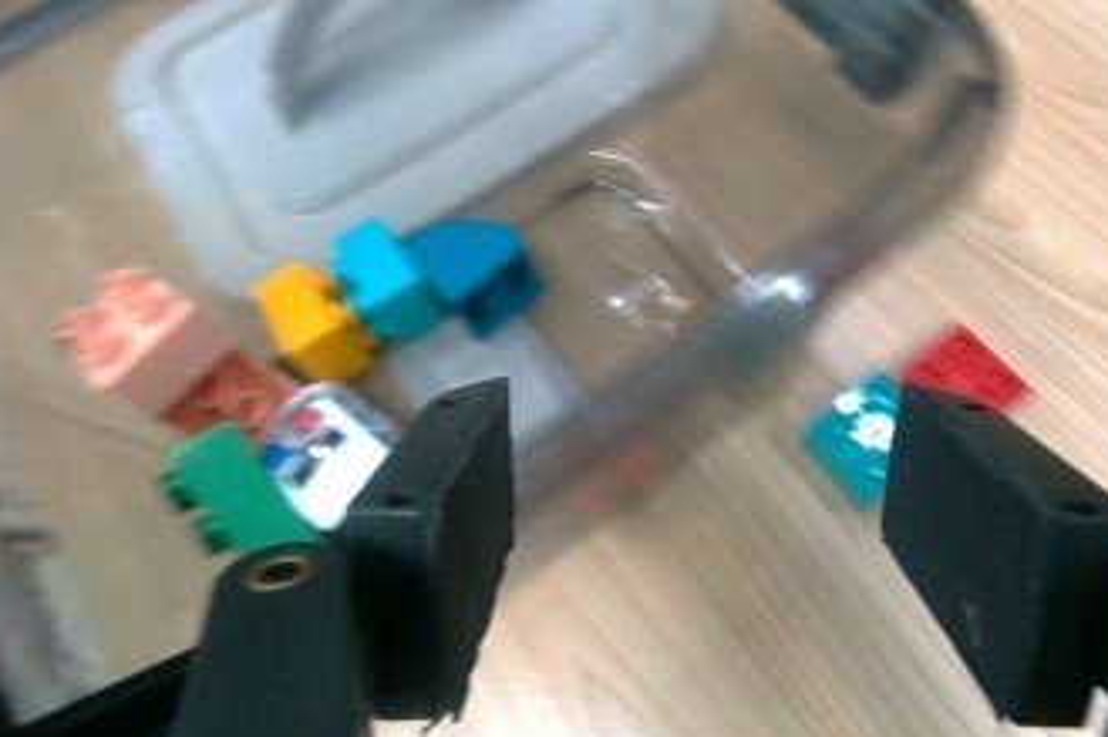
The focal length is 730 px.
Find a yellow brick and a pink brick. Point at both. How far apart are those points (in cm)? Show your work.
Yellow brick: at (311, 314), depth ~ 23.9 cm
Pink brick: at (136, 334), depth ~ 20.3 cm
Gap in the image plane ~ 3.5 cm
Depth gap = 23.9 - 20.3 = 3.6 cm
Straight-line distance = sqrt(gap in the image plane**2 + depth gap**2) = sqrt(3.5**2 + 3.6**2) = 5.0 cm
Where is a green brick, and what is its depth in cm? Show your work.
Position in the image: (230, 486)
Edge pixels: (199, 532), (272, 476)
Size in pixels = sqrt((272 - 199)**2 + (532 - 476)**2) = 92 px
Physical size ~ 2.6 cm
Depth = focal length * physical size / size in pixels = 730 * 2.6 / 92 = 20.6 cm
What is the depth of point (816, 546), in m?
0.236
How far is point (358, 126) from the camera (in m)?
0.302
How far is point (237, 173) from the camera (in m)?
0.300
